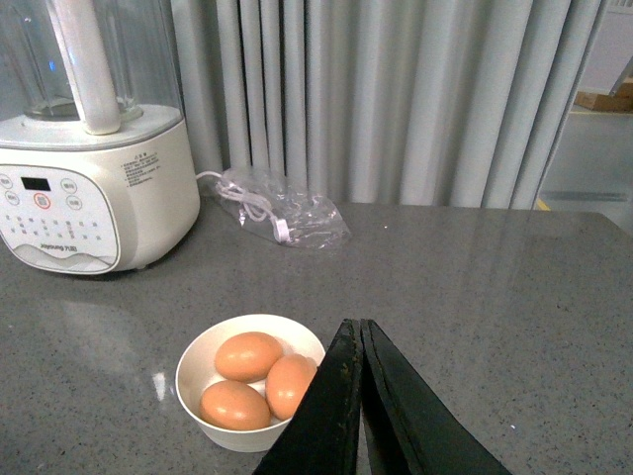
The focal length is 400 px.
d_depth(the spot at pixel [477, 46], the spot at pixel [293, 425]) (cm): 51.6
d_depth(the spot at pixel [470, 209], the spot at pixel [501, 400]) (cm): 33.7
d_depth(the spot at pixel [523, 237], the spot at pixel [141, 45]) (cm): 8.5
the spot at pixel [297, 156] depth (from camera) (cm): 66.5
